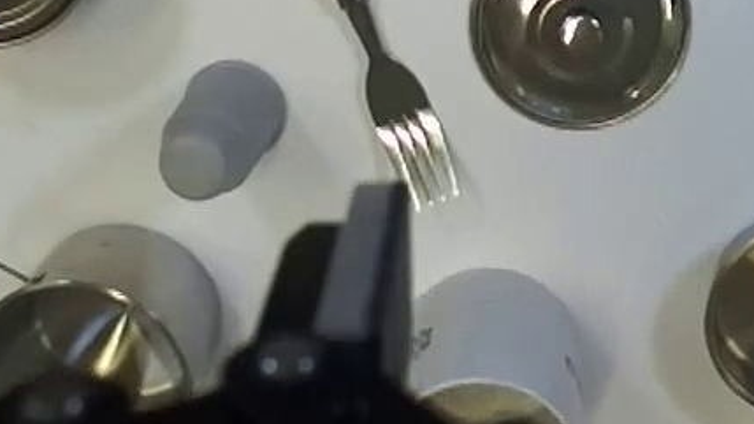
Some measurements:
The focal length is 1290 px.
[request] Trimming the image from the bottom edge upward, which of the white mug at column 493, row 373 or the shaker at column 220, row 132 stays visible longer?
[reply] the shaker
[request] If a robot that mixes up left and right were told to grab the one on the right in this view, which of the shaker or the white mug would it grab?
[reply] the shaker
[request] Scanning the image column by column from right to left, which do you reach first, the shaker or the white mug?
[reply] the white mug
